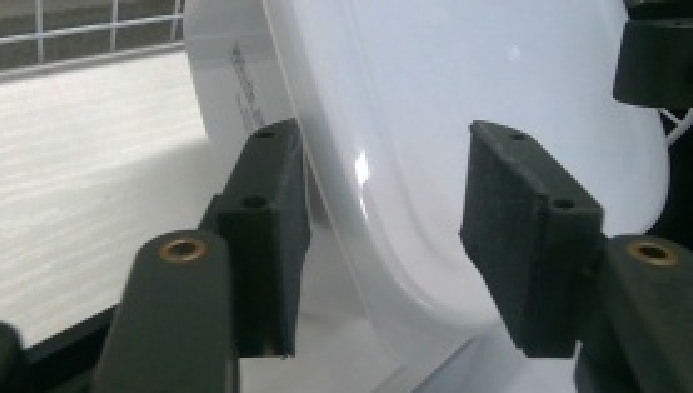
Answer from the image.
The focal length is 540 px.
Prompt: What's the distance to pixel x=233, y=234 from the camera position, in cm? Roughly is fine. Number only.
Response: 8

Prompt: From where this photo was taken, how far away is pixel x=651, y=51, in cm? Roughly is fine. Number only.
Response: 14

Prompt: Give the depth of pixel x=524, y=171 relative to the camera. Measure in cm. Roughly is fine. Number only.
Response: 9

